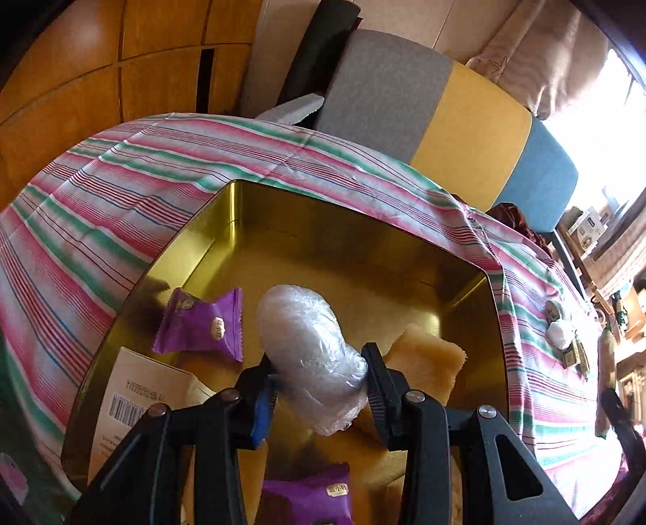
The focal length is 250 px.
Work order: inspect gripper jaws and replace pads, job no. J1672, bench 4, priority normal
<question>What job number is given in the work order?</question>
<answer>J1672</answer>
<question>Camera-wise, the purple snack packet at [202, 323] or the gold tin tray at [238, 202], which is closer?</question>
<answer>the purple snack packet</answer>
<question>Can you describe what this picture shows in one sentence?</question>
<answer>A black two-jawed gripper reaches into a gold metal tray holding a plastic-wrapped bundle, purple packets, tan blocks and a box with a barcode, all on a striped cloth in a room with a multicoloured seat back behind it.</answer>
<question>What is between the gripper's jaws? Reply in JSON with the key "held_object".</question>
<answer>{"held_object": "crumpled bundle of clear plastic wrap"}</answer>
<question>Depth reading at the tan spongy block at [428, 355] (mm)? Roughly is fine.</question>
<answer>148 mm</answer>
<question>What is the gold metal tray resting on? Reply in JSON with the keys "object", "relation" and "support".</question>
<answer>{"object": "gold metal tray", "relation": "on", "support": "striped cloth"}</answer>
